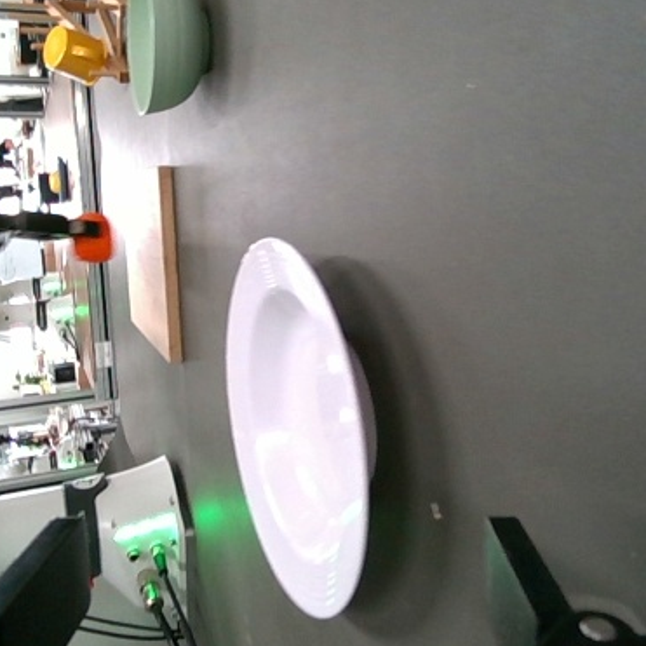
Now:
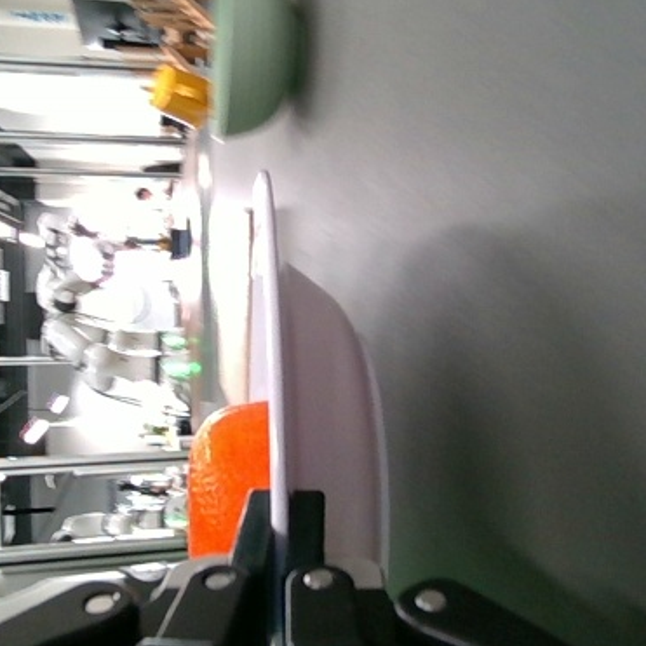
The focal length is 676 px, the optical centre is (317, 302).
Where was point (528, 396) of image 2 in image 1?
[390, 294]
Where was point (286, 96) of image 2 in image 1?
[199, 81]
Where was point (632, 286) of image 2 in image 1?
[436, 234]
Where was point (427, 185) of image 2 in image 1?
[326, 169]
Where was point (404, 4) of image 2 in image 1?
[305, 44]
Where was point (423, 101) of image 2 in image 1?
[321, 114]
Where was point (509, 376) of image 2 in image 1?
[380, 284]
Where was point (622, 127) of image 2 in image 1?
[430, 157]
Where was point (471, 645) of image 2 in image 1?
on the gripper
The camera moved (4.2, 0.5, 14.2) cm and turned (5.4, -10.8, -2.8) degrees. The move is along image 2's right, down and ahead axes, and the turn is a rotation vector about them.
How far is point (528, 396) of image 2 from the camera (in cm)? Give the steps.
In image 1: (390, 294)
Lens distortion: small
Without the rotation = (390, 294) rotated by (-5.4, 10.8, 2.8) degrees = (522, 366)
Parallax in y = 366 - 396 = -30 px
Pixels from centre = 366 - 302 = 64 px
Depth = (focal length * move down - pixels from centre * move ahead) / parallax = (676 * 0.5 - 64 * 14.2) / (-30) = (338 - 908.8) / (-30) = -570.8 / (-30) = 19.0 cm
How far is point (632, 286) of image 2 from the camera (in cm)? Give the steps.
In image 1: (436, 234)
Lens distortion: small
Without the rotation = (436, 234) rotated by (-5.4, 10.8, 2.8) degrees = (575, 306)
Parallax in x = 575 - 632 = -57 px
Pixels from centre = 575 - 317 = 258 px
Depth = (focal length * move right - pixels from centre * move ahead) / parallax = (676 * 4.2 - 258 * 14.2) / (-57) = (2839.2 - 3663.6) / (-57) = -824.4 / (-57) = 14.5 cm
